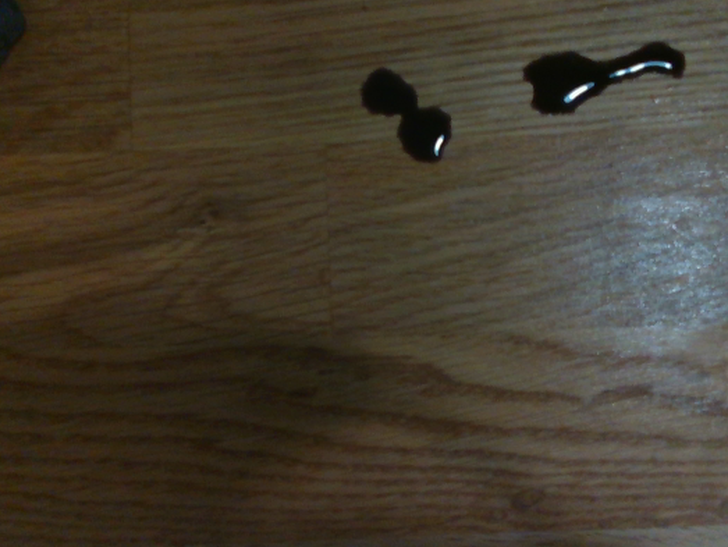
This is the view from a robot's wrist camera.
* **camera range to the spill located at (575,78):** 8.2 inches
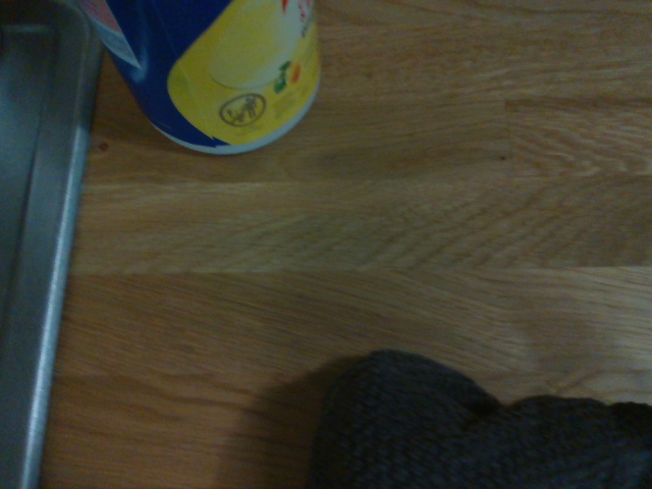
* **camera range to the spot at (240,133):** 11.8 inches
